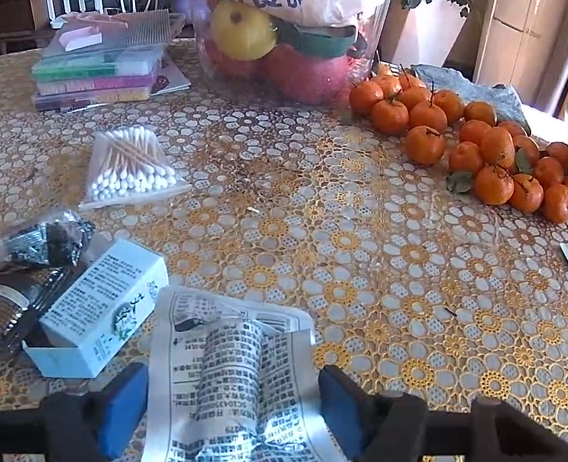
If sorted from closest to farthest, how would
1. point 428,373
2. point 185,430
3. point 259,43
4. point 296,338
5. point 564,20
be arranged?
point 185,430 → point 296,338 → point 428,373 → point 259,43 → point 564,20

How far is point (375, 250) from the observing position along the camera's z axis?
0.984 feet

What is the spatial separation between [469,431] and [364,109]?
0.39 m

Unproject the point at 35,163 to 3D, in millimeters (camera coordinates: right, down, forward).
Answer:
(-214, -62, 347)

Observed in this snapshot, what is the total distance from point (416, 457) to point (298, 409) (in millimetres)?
58

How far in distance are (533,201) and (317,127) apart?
0.21 m

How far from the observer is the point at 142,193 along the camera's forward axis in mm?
305

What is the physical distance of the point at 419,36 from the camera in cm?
139.7

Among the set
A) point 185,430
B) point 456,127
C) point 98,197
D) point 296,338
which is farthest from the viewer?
point 456,127

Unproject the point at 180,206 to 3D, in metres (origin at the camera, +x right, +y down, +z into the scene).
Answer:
(-0.073, -0.018, 0.317)

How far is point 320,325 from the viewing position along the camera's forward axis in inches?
9.87

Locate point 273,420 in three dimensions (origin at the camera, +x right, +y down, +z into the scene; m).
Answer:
(-0.002, 0.053, 0.119)

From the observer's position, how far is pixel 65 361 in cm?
19.7

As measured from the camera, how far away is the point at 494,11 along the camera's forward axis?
1.29 metres

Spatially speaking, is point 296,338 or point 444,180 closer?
point 296,338

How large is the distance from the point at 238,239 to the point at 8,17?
1939 millimetres

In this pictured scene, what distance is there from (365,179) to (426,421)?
28.7 centimetres

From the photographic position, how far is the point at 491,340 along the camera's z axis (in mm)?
252

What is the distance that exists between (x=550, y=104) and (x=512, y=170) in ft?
3.58

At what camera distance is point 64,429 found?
0.228ft

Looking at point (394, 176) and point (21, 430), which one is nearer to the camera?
point (21, 430)

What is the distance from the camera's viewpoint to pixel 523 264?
303 mm
